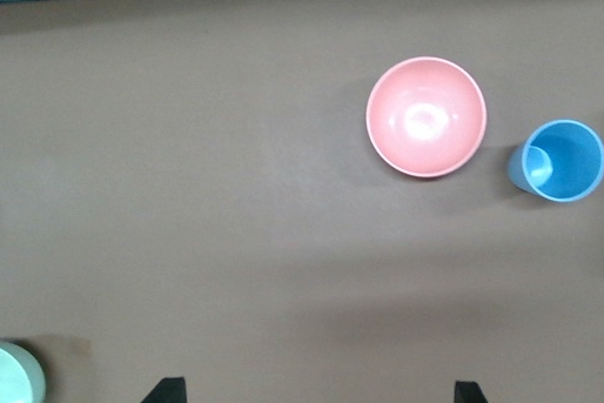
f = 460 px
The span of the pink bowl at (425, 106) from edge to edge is 14 cm.
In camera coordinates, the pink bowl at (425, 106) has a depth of 55 cm.
